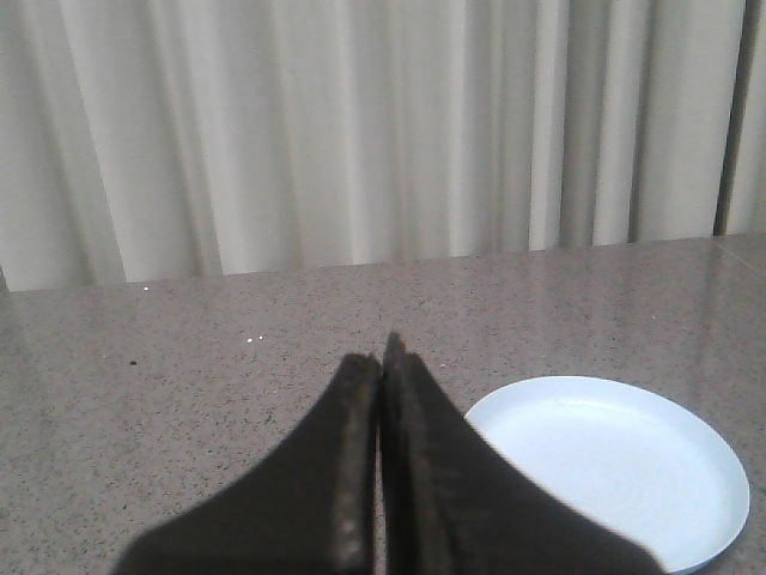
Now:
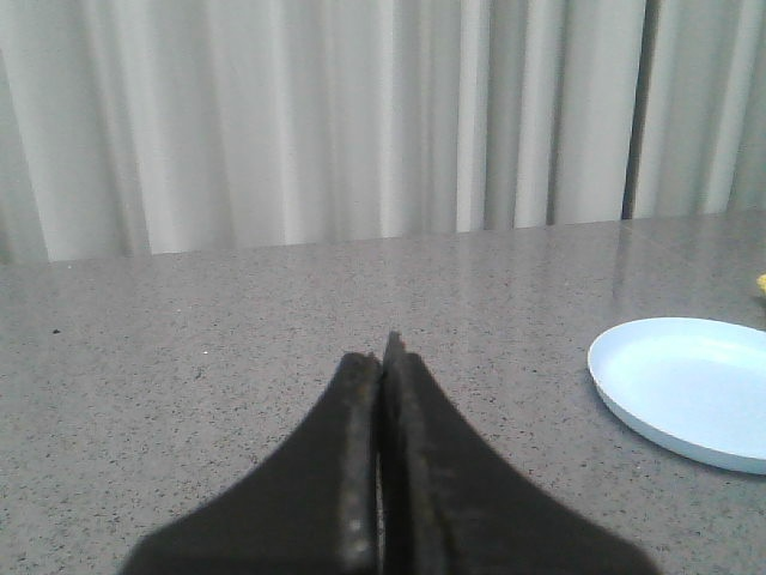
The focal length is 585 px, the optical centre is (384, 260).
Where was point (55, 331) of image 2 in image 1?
[132, 361]
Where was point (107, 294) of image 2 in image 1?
[180, 319]
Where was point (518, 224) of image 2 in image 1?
[597, 242]
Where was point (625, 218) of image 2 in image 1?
[717, 235]
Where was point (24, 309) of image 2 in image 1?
[104, 335]
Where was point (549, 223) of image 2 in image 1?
[632, 240]
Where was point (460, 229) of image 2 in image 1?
[533, 247]
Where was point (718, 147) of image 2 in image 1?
out of view
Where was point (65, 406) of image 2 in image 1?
[140, 448]
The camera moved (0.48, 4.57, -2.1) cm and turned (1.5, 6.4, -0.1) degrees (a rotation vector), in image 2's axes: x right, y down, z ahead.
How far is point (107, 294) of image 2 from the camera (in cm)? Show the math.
In image 1: (180, 319)
Lens distortion: small
Without the rotation = (180, 319) rotated by (-1.5, -6.4, 0.1) degrees = (103, 337)
Parallax in y = 337 - 294 = 43 px
Pixels from centre = 337 - 260 = 77 px
Depth = (focal length × move down - pixels from centre × move ahead) / parallax = (585 × 4.57 - 77 × (-2.1)) / 43 = (2673.45 - (-161.7)) / 43 = 2835.15 / 43 = 65.9 cm
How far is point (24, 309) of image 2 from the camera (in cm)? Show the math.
In image 1: (104, 335)
Lens distortion: small
Without the rotation = (104, 335) rotated by (-1.5, -6.4, 0.1) degrees = (17, 355)
Parallax in y = 355 - 309 = 46 px
Pixels from centre = 355 - 260 = 95 px
Depth = (focal length × move down - pixels from centre × move ahead) / parallax = (585 × 4.57 - 95 × (-2.1)) / 46 = (2673.45 - (-199.5)) / 46 = 2872.95 / 46 = 62.5 cm
